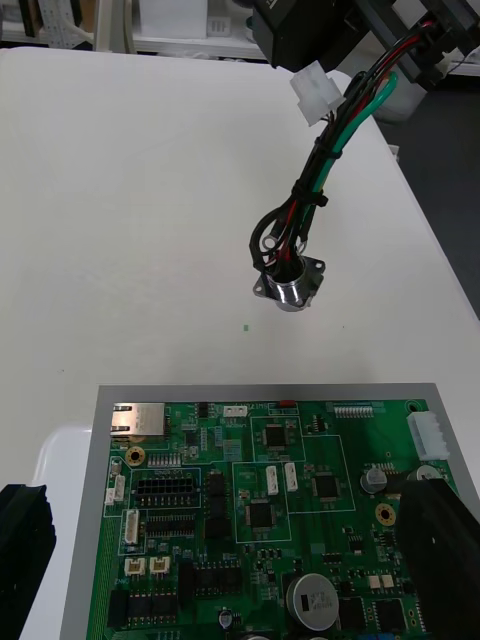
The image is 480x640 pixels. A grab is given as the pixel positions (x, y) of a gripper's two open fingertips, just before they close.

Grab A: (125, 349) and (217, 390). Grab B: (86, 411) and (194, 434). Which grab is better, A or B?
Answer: B

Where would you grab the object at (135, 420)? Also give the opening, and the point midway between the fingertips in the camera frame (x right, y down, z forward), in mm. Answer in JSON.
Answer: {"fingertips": [[134, 465], [144, 389]], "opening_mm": 39, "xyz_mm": [-48, 53, 193]}

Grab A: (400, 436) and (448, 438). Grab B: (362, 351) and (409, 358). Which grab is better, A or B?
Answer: A

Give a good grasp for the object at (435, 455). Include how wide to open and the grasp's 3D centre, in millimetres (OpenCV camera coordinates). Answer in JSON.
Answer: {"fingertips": [[394, 438], [454, 436]], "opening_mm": 34, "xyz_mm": [99, 63, 205]}

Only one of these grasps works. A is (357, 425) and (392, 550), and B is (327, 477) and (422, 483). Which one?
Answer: A

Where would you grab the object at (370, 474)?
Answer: [[370, 450], [380, 519]]

